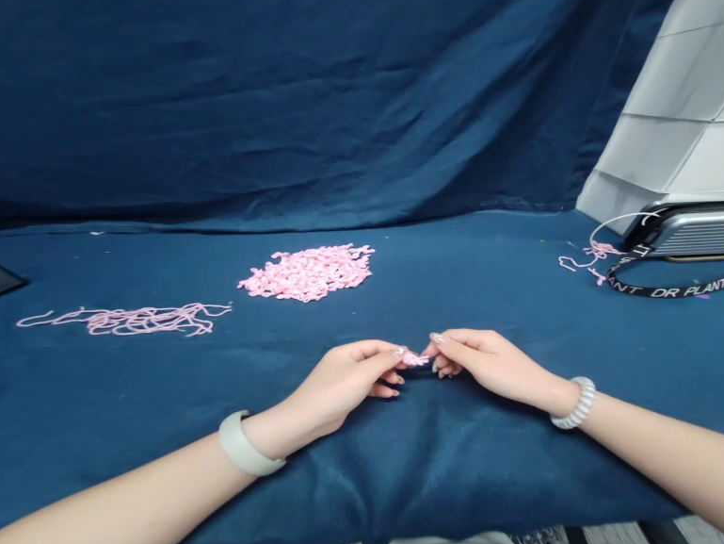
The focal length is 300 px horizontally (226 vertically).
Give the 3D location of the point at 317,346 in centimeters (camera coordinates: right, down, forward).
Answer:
(-5.1, 11.8, 36.0)

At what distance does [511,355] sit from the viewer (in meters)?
0.232

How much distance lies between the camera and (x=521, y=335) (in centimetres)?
33.7

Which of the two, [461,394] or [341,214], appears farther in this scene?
[341,214]

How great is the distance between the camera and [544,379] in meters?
0.216

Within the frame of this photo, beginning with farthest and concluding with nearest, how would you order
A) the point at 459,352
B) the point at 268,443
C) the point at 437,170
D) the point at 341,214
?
the point at 341,214, the point at 437,170, the point at 459,352, the point at 268,443

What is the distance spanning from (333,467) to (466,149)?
2.103 ft

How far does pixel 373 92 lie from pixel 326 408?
24.32 inches

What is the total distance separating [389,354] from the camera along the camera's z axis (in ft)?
0.855

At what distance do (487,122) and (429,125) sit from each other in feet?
0.338

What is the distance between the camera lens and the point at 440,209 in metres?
0.663

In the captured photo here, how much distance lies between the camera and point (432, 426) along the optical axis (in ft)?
0.808

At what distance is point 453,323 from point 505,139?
493 millimetres

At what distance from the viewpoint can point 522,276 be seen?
44.3 cm

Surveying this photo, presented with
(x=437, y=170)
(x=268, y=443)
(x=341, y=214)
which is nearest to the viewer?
(x=268, y=443)

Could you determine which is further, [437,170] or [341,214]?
[341,214]

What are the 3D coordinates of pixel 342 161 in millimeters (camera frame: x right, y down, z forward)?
(-35, -286, 612)

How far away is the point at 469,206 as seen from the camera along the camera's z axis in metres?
0.680

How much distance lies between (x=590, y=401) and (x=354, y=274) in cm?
36.8

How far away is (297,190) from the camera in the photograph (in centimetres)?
66.9

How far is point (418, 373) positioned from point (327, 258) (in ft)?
0.989

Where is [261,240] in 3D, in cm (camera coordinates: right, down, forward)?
(-20.6, -8.7, 67.5)

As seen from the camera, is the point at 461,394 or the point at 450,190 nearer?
the point at 461,394
